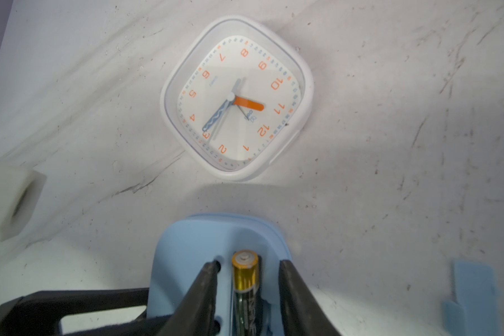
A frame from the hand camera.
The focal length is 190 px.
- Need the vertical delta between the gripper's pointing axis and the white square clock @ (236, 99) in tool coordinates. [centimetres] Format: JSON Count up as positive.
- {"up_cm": 6.7}
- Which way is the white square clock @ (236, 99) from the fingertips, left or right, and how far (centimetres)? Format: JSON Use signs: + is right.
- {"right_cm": -0.8}
